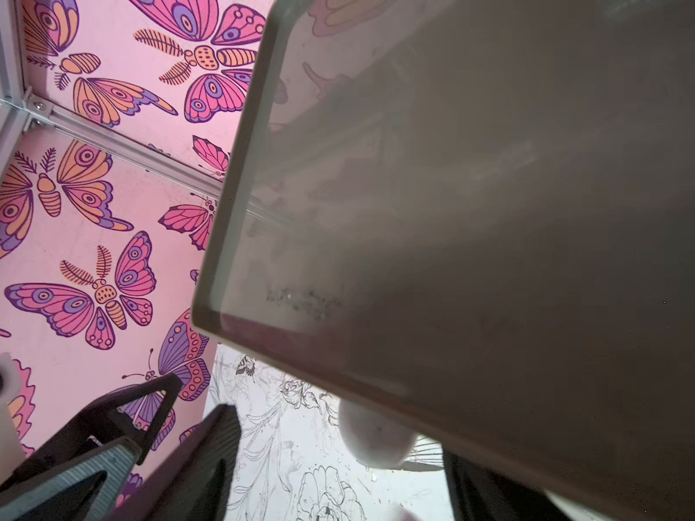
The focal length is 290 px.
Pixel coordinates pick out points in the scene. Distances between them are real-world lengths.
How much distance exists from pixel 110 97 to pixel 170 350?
1.470 ft

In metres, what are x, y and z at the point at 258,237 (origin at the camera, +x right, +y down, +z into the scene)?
(-0.040, -0.010, 0.131)

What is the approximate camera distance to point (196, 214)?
661 millimetres

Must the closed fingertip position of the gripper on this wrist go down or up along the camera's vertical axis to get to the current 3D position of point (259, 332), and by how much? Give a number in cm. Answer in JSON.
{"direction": "up", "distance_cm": 2.3}

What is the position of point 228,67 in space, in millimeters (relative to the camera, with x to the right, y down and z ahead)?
(-160, -242, 385)

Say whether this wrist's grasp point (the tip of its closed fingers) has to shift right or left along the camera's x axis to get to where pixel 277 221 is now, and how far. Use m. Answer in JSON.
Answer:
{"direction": "left", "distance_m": 0.027}

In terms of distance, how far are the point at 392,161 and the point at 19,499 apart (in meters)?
0.229

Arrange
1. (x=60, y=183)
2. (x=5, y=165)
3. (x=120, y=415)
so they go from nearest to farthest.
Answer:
(x=120, y=415) < (x=5, y=165) < (x=60, y=183)

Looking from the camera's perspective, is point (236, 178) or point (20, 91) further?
point (20, 91)

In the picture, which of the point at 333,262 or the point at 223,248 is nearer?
the point at 333,262

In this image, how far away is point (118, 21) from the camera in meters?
0.335

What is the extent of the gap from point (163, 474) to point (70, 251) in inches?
24.78

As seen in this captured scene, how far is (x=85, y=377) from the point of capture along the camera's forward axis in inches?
20.03

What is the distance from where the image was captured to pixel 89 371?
1.682 feet

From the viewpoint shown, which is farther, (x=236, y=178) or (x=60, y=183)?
(x=60, y=183)

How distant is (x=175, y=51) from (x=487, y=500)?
0.497 metres

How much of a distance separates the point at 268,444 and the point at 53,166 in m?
0.570

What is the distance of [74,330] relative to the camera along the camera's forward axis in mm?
499

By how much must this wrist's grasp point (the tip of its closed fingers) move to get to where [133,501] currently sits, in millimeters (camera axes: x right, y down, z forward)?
(-41, -3, -36)

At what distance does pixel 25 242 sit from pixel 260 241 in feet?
1.952

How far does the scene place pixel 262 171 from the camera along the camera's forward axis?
142 millimetres

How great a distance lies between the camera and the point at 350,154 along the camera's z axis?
102 mm

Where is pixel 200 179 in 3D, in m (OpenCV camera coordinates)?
(-0.332, -0.171, 0.645)

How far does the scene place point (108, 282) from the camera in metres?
0.538

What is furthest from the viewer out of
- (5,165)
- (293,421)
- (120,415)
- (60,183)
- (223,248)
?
(60,183)

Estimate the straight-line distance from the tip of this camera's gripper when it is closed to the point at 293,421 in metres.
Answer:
0.338

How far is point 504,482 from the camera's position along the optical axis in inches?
2.54
